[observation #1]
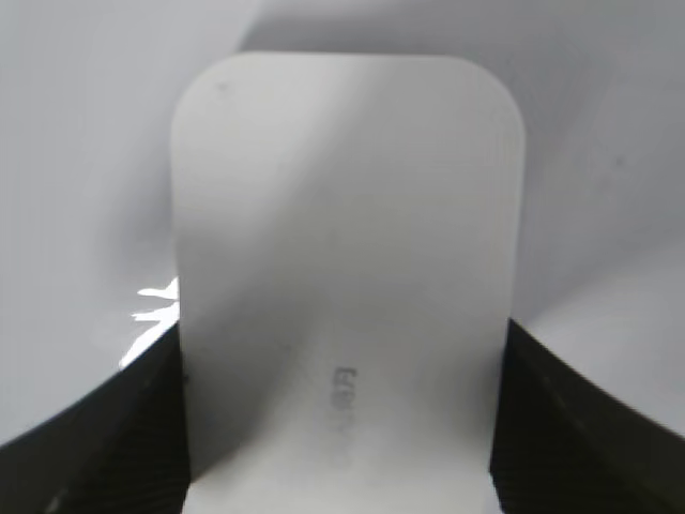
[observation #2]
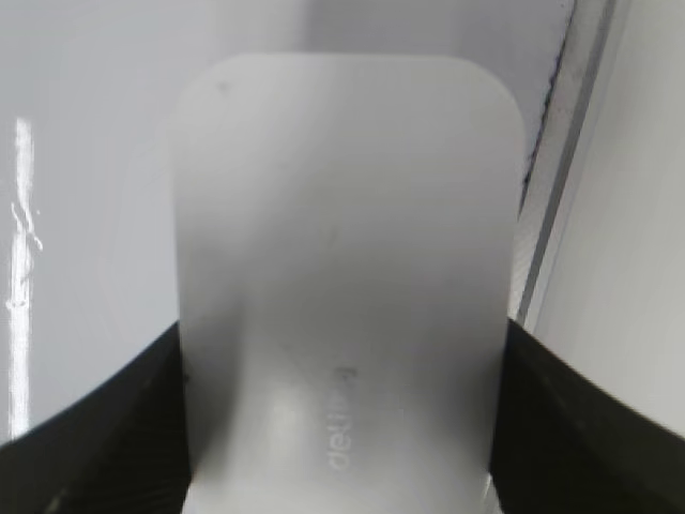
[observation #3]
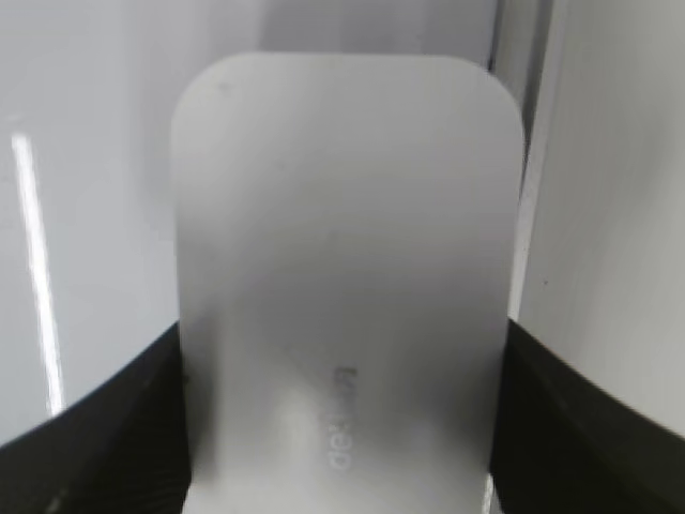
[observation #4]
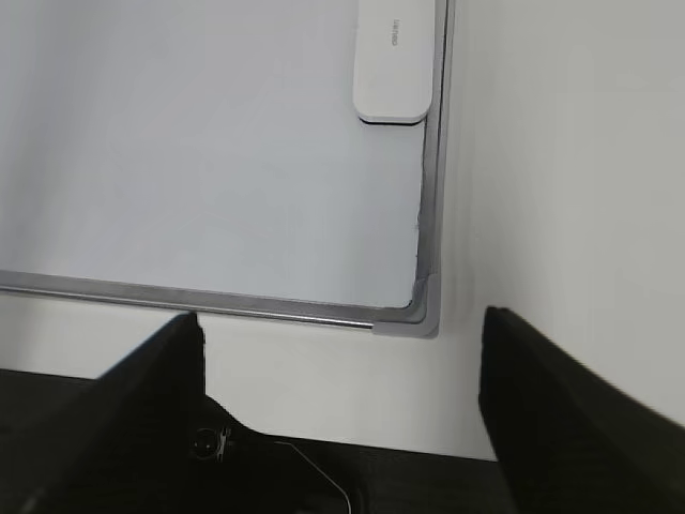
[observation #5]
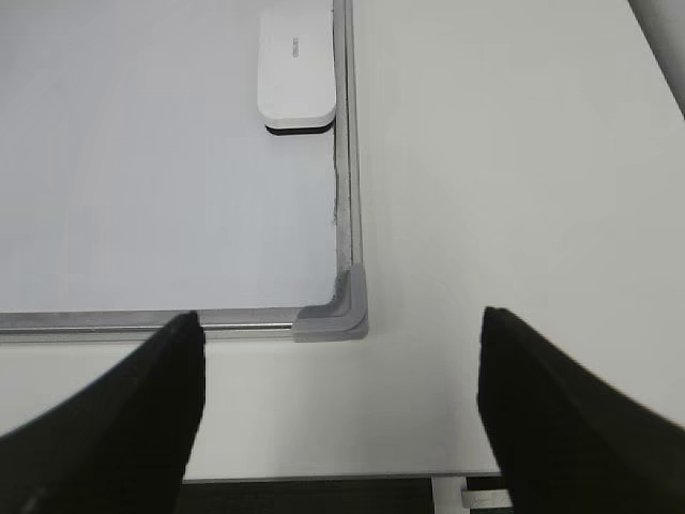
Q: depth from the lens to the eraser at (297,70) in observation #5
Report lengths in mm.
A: 435mm.
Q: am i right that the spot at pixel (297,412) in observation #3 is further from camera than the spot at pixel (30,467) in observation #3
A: Yes.
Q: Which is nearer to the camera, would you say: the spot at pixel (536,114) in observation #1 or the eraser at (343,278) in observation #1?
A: The eraser at (343,278) in observation #1.
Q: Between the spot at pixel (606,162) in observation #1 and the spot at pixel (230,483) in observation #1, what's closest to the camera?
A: The spot at pixel (230,483) in observation #1.
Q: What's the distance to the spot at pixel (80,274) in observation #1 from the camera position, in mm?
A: 146mm.
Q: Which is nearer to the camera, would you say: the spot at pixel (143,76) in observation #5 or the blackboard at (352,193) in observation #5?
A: The blackboard at (352,193) in observation #5.
